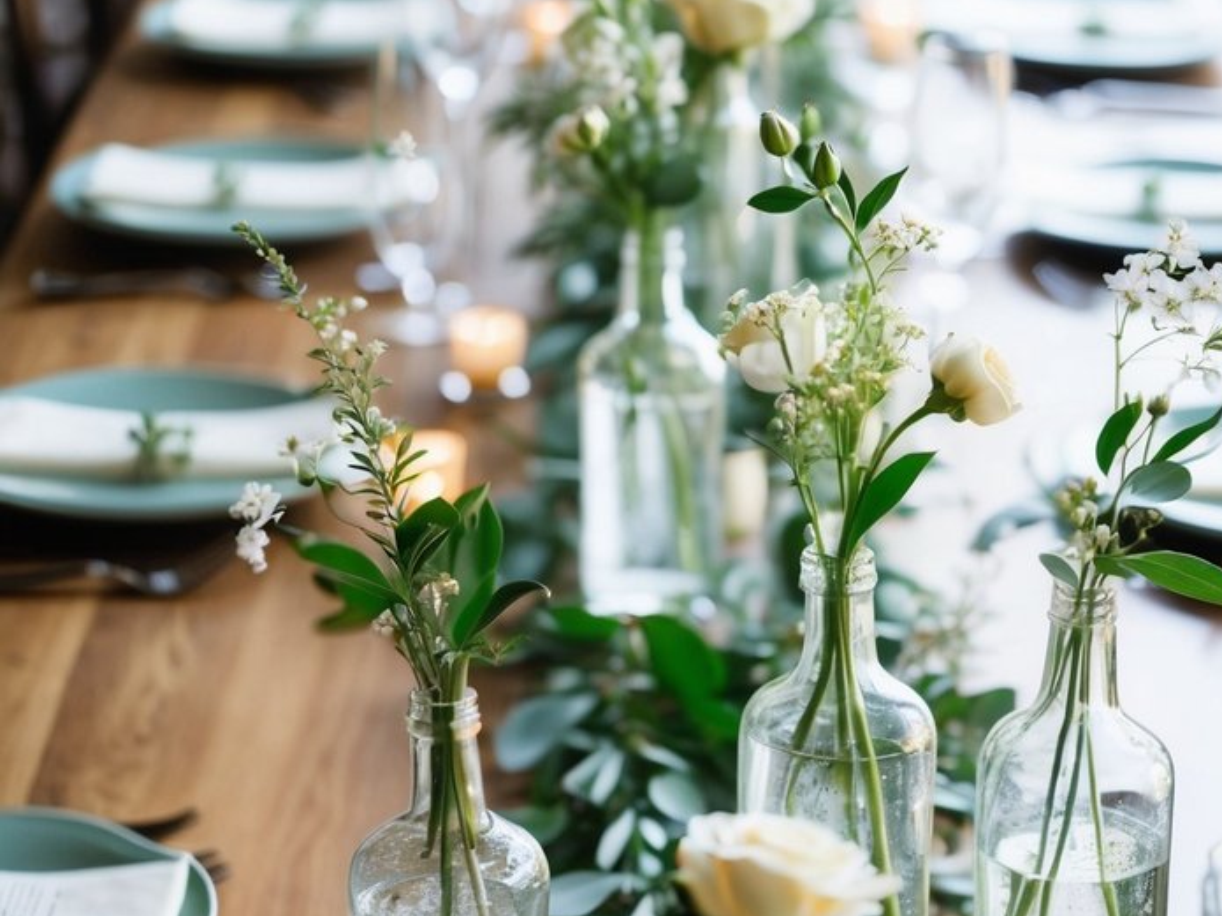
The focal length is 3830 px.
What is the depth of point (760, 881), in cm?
140.8
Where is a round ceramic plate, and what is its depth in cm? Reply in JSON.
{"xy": [220, 213], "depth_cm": 262.0}
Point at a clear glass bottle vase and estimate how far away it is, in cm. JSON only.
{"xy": [1073, 876], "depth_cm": 167.0}
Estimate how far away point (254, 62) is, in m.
3.020
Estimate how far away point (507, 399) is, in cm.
236.2
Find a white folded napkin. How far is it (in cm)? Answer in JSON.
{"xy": [245, 183], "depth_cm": 265.9}
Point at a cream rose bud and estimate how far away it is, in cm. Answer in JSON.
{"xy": [781, 879], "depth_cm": 140.5}
